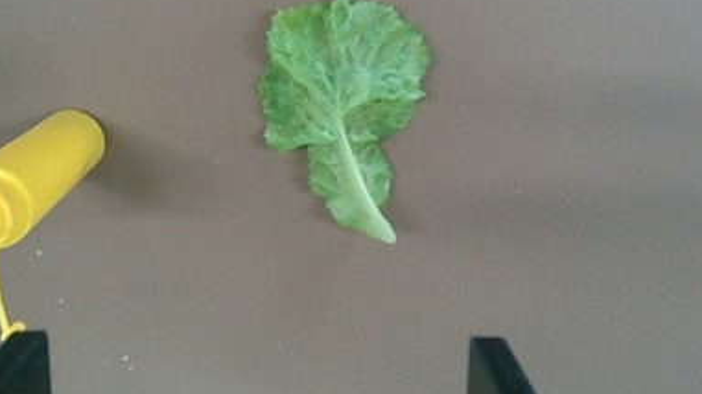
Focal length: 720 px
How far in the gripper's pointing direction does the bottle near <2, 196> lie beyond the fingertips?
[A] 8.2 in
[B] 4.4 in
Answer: [A] 8.2 in
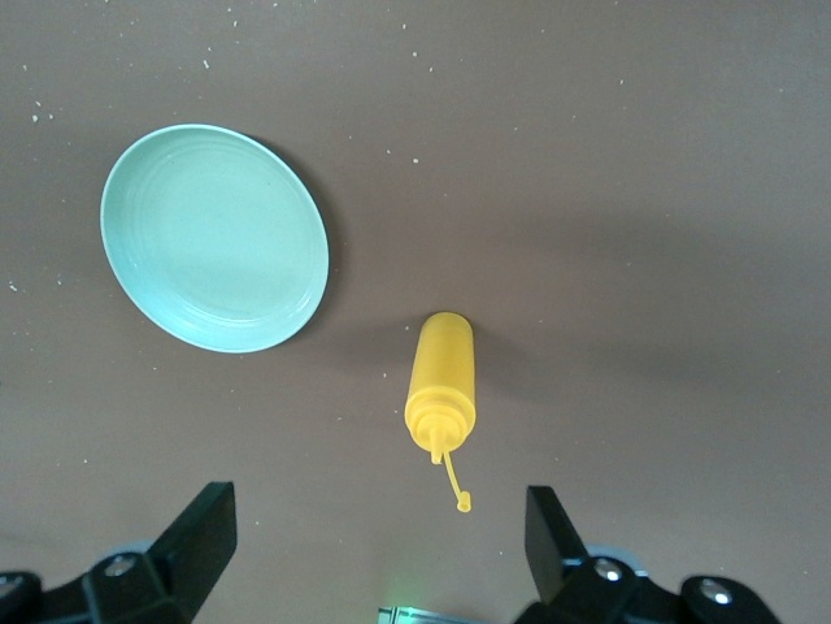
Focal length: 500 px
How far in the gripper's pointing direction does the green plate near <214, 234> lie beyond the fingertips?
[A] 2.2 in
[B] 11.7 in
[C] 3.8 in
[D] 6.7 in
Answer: [B] 11.7 in
